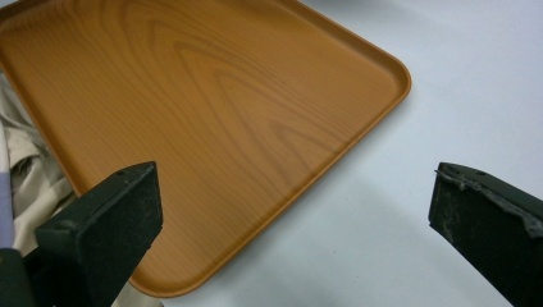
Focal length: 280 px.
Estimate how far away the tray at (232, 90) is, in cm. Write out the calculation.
Physical size ~ 26.7 cm
Edges: (64, 169), (318, 15)
Size in pixels = sqrt((318 - 64)**2 + (169 - 15)**2) = 297 px
Distance = focal length * physical size / size in pixels = 280 * 26.7 / 297 = 25.2 cm
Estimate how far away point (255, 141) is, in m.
0.220
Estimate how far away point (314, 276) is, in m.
0.172
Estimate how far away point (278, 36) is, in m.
0.282
